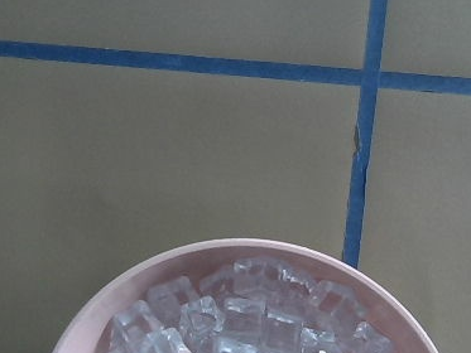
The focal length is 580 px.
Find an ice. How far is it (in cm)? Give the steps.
Pixel: (166, 298)
Edge pixels: (155, 312), (192, 288)
Apparent span = sqrt((192 - 155)**2 + (312 - 288)**2) = 44 px
Actual span ~ 2.4 cm
Depth = focal length * actual span / apparent span = 580 * 2.4 / 44 = 31.6 cm
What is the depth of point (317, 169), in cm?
35.8
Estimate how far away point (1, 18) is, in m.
0.37
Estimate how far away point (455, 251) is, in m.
0.35
